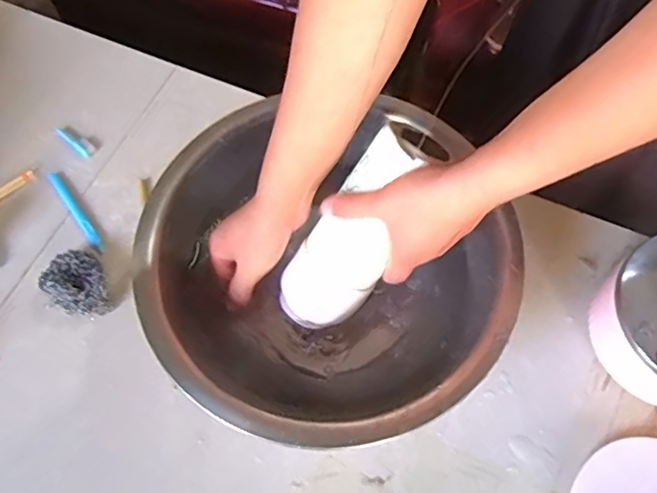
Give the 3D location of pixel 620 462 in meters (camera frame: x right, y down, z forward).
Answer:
(0.255, 0.188, 0.481)

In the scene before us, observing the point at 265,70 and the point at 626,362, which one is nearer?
the point at 626,362

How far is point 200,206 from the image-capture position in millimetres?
521

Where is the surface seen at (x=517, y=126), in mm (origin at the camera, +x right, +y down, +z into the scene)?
(121, -77, 354)

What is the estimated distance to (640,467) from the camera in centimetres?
47.6

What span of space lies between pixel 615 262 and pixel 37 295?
59.3 cm

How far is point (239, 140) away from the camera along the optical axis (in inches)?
20.85

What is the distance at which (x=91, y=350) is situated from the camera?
0.544m

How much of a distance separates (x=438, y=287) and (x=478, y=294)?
3.9 centimetres

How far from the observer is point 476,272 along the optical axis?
1.664ft

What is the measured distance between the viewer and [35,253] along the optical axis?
1.931ft

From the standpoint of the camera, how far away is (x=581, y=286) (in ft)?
1.849

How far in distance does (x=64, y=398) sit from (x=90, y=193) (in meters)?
0.224

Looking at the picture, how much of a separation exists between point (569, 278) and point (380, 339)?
0.696 ft

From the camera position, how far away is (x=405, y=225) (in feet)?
1.305

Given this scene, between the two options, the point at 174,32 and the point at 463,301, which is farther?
the point at 174,32

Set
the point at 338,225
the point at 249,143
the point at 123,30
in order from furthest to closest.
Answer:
the point at 123,30 → the point at 249,143 → the point at 338,225

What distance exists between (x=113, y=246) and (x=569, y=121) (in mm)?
460

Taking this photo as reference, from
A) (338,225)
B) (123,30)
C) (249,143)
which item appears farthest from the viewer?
(123,30)

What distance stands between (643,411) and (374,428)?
0.278 m

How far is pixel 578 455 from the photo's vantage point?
49.3cm

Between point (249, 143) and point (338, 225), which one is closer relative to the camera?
point (338, 225)

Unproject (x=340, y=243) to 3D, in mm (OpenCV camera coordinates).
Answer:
(10, -3, 478)
